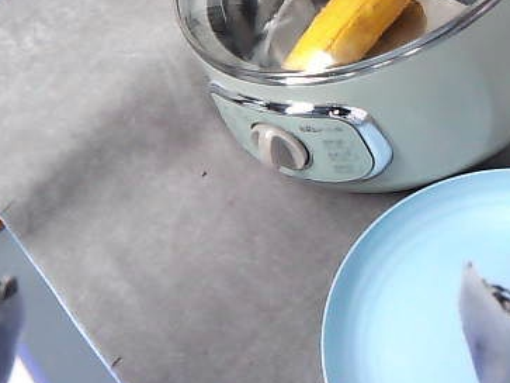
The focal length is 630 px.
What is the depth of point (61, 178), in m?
0.588
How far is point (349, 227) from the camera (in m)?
0.433
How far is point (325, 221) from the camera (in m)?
0.444
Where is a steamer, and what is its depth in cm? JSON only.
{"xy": [426, 104], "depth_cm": 34.2}
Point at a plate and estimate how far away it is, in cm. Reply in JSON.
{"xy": [419, 316], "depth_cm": 37.6}
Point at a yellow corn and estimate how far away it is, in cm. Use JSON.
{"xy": [354, 9], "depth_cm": 42.2}
